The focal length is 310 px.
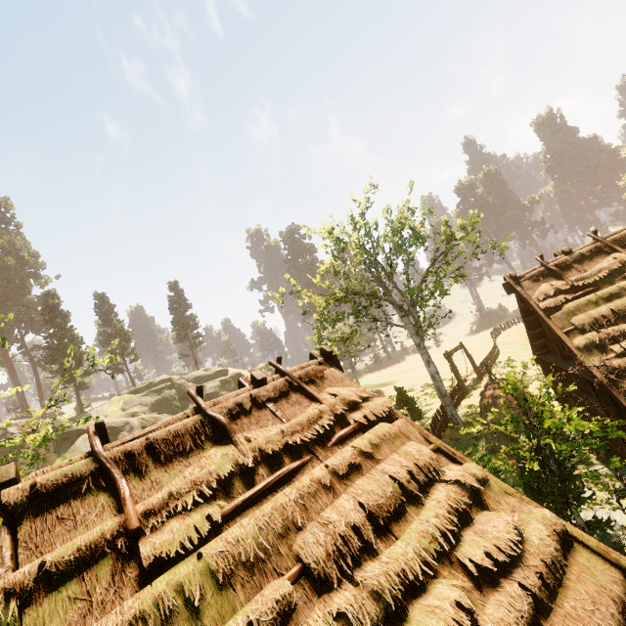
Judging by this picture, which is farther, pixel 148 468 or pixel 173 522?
pixel 148 468

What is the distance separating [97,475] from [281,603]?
3182mm

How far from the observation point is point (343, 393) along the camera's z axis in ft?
22.6

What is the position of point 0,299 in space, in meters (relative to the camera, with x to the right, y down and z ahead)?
(-49.36, -2.09, 49.44)

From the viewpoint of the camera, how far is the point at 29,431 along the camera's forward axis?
30.8m

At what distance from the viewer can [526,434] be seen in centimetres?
946

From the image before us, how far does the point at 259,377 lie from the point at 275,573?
11.8ft

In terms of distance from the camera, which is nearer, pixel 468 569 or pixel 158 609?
pixel 158 609

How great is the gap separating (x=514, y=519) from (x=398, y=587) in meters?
2.12

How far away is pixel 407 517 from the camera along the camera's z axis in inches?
185

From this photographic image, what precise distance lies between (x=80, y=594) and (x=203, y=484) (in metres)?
1.64

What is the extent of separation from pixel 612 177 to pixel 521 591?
328 ft

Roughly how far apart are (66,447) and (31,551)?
36.7 metres

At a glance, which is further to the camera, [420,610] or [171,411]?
[171,411]

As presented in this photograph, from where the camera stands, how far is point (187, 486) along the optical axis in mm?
4629

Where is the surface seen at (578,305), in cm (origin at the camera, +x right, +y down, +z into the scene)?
(948, -26, 1117)

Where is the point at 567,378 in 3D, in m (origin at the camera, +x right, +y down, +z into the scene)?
(11.08, 2.83, 13.61)

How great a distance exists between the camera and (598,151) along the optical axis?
74.2 meters

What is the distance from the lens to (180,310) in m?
52.9

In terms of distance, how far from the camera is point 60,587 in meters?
3.57

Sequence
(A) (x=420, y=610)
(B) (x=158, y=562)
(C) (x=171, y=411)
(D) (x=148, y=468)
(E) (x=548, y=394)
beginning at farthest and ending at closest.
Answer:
(C) (x=171, y=411)
(E) (x=548, y=394)
(D) (x=148, y=468)
(B) (x=158, y=562)
(A) (x=420, y=610)

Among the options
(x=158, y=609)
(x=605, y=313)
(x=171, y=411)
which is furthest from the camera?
(x=171, y=411)

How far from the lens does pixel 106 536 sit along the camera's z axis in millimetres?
3941
